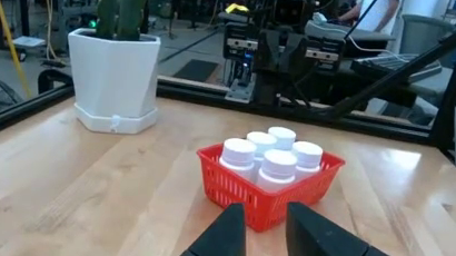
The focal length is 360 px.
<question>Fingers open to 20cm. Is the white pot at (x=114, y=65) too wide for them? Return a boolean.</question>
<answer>false</answer>
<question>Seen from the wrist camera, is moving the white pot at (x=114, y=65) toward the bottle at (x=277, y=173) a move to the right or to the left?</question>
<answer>right</answer>
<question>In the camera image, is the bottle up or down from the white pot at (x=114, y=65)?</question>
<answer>down</answer>
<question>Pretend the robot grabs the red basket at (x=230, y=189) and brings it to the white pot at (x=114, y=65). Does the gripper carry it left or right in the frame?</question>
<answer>left</answer>
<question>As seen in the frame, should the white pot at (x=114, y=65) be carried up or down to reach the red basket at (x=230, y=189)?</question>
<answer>down</answer>
